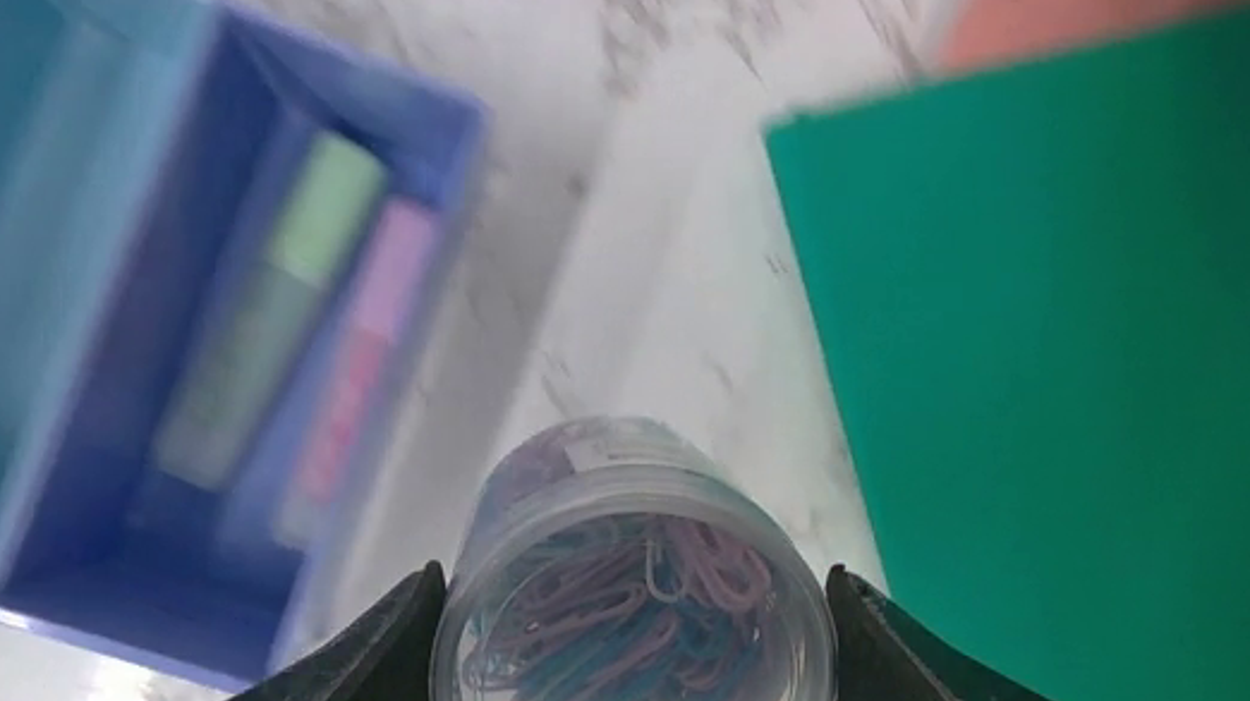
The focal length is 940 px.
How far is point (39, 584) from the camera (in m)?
0.247
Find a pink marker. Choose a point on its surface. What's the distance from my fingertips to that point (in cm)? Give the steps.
Where the fingertips would meet: pixel (639, 597), depth ~ 14.9 cm
Pink marker: pixel (393, 271), depth ~ 29.4 cm
Ahead = object depth - fingertip depth = 29.4 - 14.9 = 14.5 cm
Right of the fingertips ~ -7.9 cm
Down from the fingertips ~ -8.2 cm
Straight-line distance = sqrt(ahead**2 + right**2 + down**2) = sqrt(14.5**2 + (-7.9)**2 + (-8.2)**2) = 18.4 cm
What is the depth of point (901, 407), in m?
0.296
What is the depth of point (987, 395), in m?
0.297
